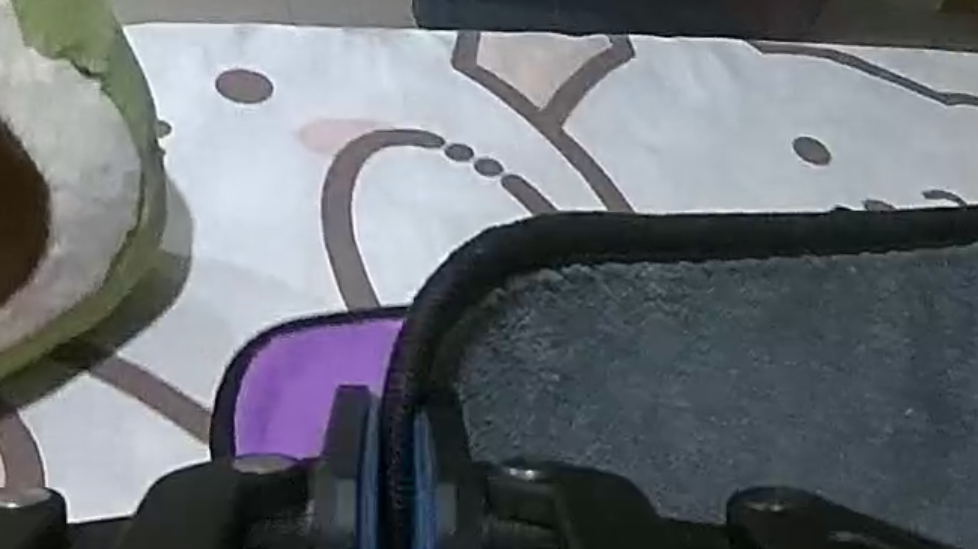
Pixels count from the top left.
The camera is 27.6 centimeters above the work surface.
